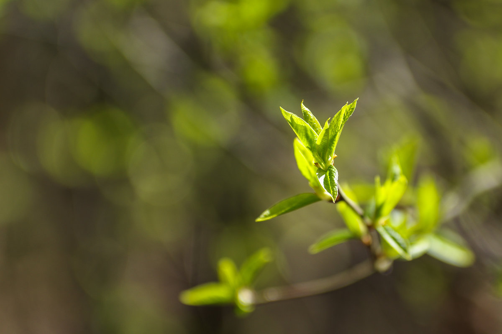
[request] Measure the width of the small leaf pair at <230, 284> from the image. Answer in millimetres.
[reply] 21 mm
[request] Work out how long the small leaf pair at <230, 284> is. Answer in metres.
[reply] 0.035 m
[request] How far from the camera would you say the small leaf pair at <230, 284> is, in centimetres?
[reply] 15.2 cm
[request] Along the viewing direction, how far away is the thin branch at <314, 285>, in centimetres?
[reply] 15.5 cm
